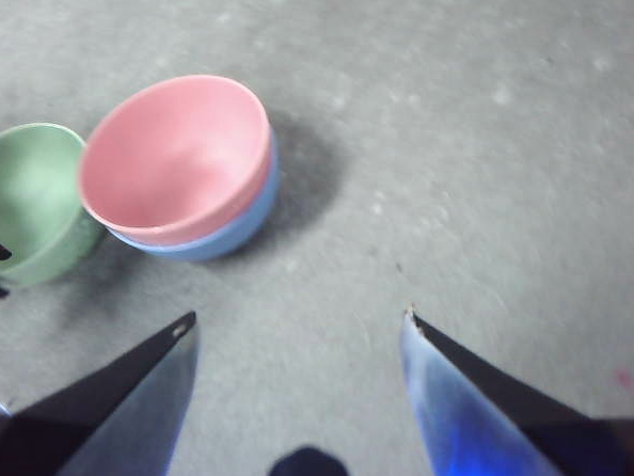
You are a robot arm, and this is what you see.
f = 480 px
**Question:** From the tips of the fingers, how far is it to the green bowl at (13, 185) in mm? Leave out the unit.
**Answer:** 423

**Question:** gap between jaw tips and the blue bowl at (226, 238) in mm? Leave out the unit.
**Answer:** 201

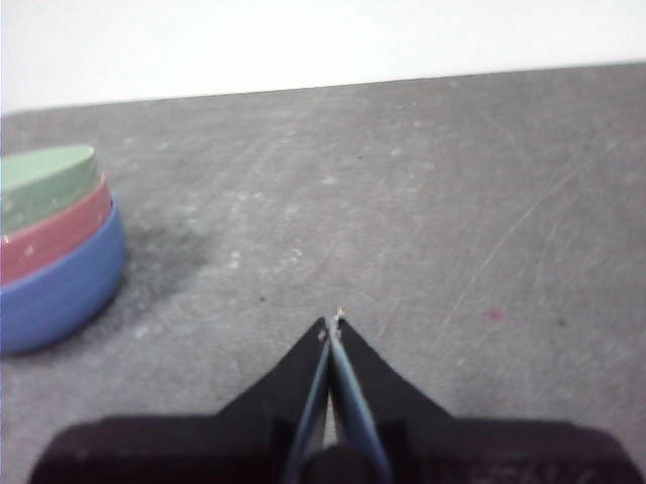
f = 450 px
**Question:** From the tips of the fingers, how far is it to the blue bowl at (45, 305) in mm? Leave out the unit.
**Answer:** 224

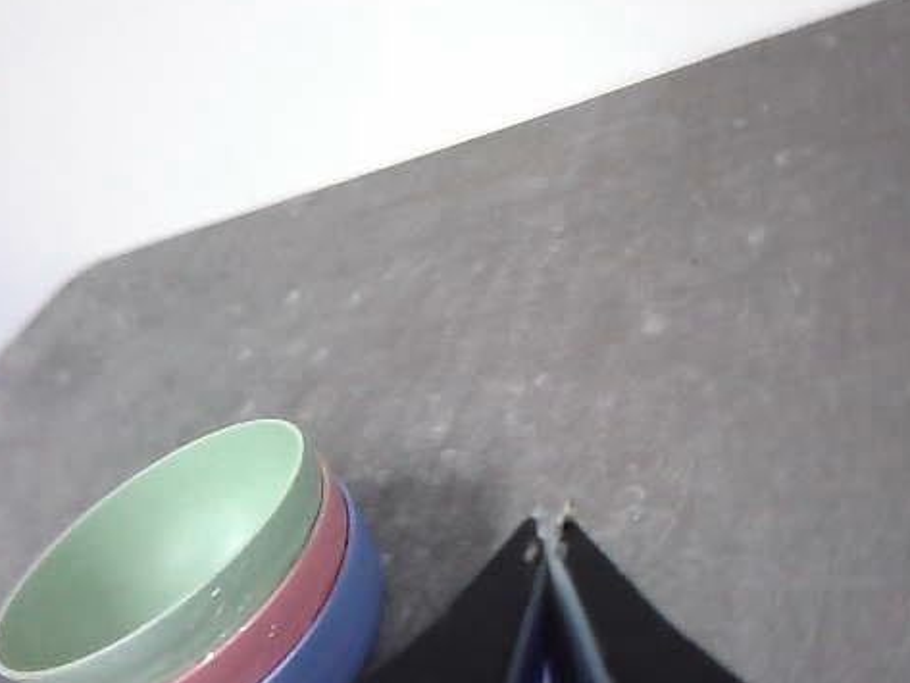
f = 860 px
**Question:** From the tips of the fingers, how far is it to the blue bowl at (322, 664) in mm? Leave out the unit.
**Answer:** 259

